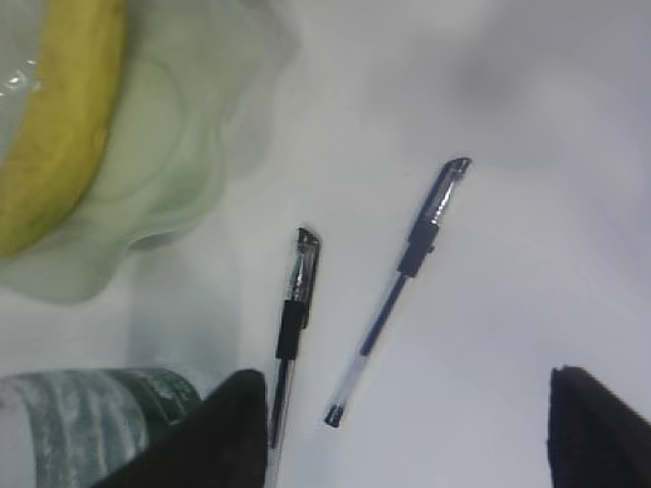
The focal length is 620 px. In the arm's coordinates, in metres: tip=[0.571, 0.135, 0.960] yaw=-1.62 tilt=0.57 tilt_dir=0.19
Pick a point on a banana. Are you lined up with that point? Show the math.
Banana: pixel (49, 166)
Where the gripper would land: (461, 385)
Offset right in the picture ≈ -0.208 m
Offset up in the picture ≈ 0.110 m
Picture right, in the arm's axes = (cos(yaw), sin(yaw)) = (cos(-1.62), sin(-1.62)) = (-0.049, -0.999)
Picture up, in the arm's axes = (-sin(yaw), cos(yaw)) = (0.999, -0.049)
Move = offset right × picture right + offset up × picture up = -0.208 × (-0.049, -0.999) + 0.110 × (0.999, -0.049) = (0.120, 0.202) m
New position = tip + move = (0.571, 0.135) + (0.120, 0.202) = (0.691, 0.337) m
Distance to move = √(0.120² + 0.202²) = 0.235 m
Lined up (within 0.02 m)? 0.235 ≥ 0.02, so no
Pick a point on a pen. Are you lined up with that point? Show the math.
Pen: pixel (429, 219)
Where the gripper would land: (461, 385)
Offset right in the picture ≈ -0.014 m
Offset up in the picture ≈ 0.083 m
Picture right, in the arm's axes = (cos(yaw), sin(yaw)) = (cos(-1.62), sin(-1.62)) = (-0.049, -0.999)
Picture up, in the arm's axes = (-sin(yaw), cos(yaw)) = (0.999, -0.049)
Move = offset right × picture right + offset up × picture up = -0.014 × (-0.049, -0.999) + 0.083 × (0.999, -0.049) = (0.084, 0.010) m
New position = tip + move = (0.571, 0.135) + (0.084, 0.010) = (0.655, 0.145) m
Distance to move = √(0.084² + 0.010²) = 0.085 m
Lined up (within 0.02 m)? 0.085 ≥ 0.02, so no
